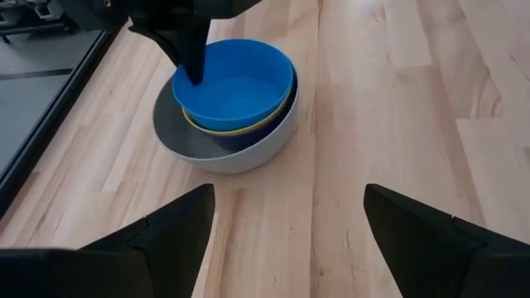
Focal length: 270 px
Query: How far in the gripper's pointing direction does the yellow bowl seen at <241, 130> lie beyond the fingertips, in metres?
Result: 0.136 m
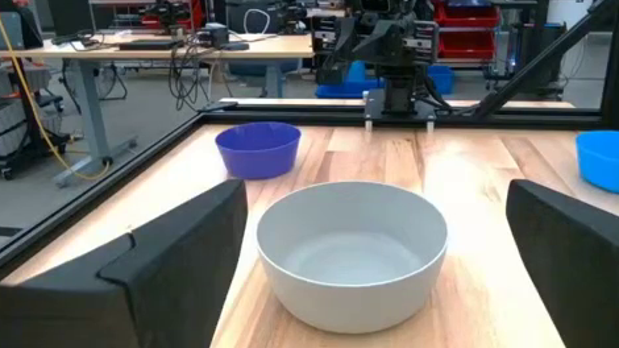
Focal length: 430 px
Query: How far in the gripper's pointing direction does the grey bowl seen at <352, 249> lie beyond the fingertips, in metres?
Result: 0.247 m
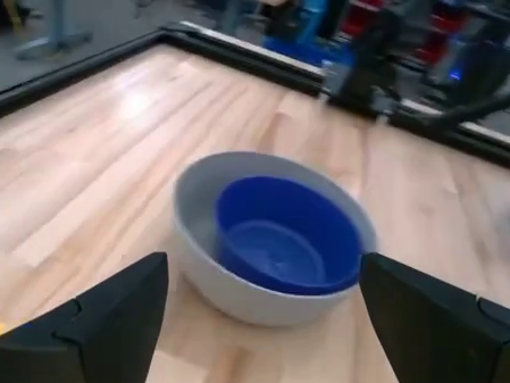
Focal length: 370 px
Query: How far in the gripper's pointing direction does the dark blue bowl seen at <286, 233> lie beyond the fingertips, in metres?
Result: 0.216 m
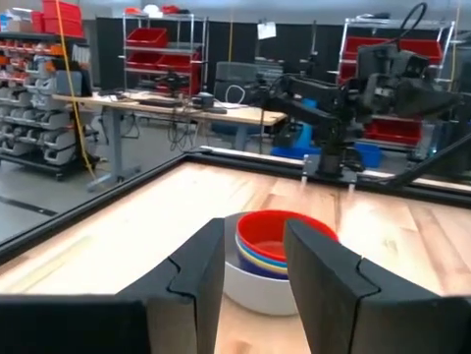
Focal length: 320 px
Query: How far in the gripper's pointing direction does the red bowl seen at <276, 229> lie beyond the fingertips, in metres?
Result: 0.269 m
